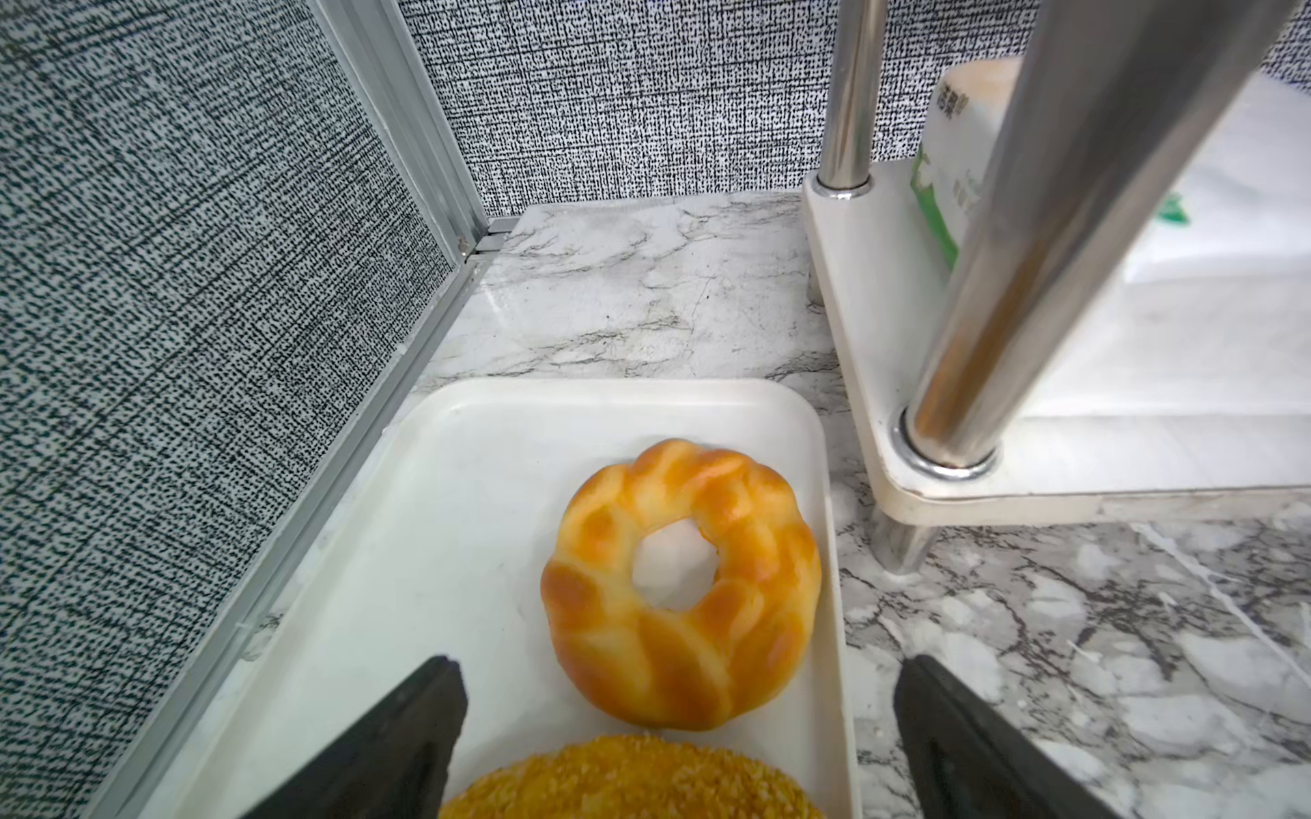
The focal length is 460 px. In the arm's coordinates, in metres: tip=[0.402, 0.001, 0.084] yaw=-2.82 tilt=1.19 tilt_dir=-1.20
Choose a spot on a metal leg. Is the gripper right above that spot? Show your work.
Metal leg: at (898, 541)
Spot straight below the gripper: (690, 727)
Error right in the image ≈ 0.077 m
Error up in the image ≈ 0.053 m
Image right, in the arm's axes = (cos(yaw), sin(yaw)) = (cos(-2.82), sin(-2.82)) = (-0.949, -0.316)
Image up, in the arm's axes = (-sin(yaw), cos(yaw)) = (0.316, -0.949)
Move = error right × image right + error up × image up = 0.077 × (-0.949, -0.316) + 0.053 × (0.316, -0.949) = (-0.056, -0.075) m
New position = tip + move = (0.402, 0.001) + (-0.056, -0.075) = (0.346, -0.074) m
Distance to move = √((-0.056)² + (-0.075)²) = 0.094 m
Lined up (within 0.02 m)? 0.094 ≥ 0.02, so no
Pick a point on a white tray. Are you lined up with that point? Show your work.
White tray: at (420, 587)
Spot straight below the gripper: (690, 727)
Error right in the image ≈ -0.117 m
Error up in the image ≈ 0.054 m
Image right, in the arm's axes = (cos(yaw), sin(yaw)) = (cos(-2.82), sin(-2.82)) = (-0.949, -0.316)
Image up, in the arm's axes = (-sin(yaw), cos(yaw)) = (0.316, -0.949)
Move = error right × image right + error up × image up = -0.117 × (-0.949, -0.316) + 0.054 × (0.316, -0.949) = (0.128, -0.014) m
New position = tip + move = (0.402, 0.001) + (0.128, -0.014) = (0.530, -0.013) m
Distance to move = √(0.128² + (-0.014)²) = 0.129 m
Lined up (within 0.02 m)? 0.129 ≥ 0.02, so no
